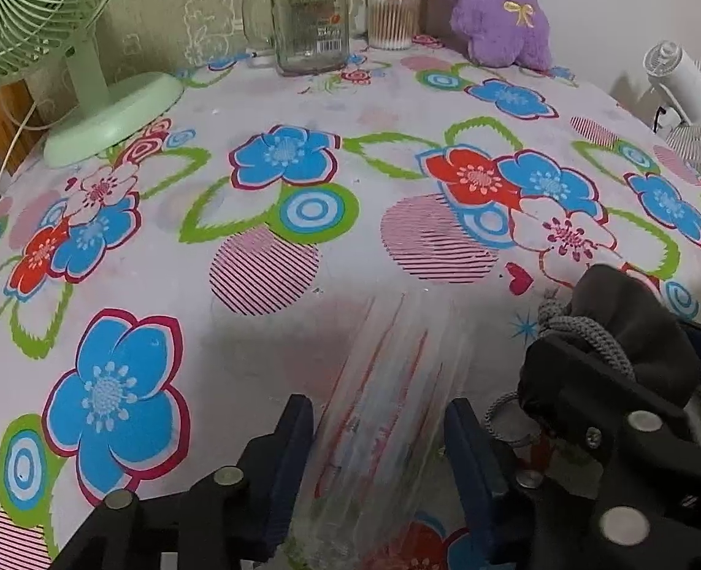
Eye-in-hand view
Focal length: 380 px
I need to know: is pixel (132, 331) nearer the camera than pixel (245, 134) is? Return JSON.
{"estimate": true}

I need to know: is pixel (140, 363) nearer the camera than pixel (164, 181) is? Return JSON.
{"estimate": true}

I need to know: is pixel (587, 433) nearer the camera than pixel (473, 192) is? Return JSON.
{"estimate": true}

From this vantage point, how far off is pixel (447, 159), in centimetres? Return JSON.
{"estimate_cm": 22.7}

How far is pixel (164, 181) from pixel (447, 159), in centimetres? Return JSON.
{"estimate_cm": 18.8}

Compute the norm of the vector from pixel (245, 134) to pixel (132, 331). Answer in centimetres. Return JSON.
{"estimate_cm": 16.8}

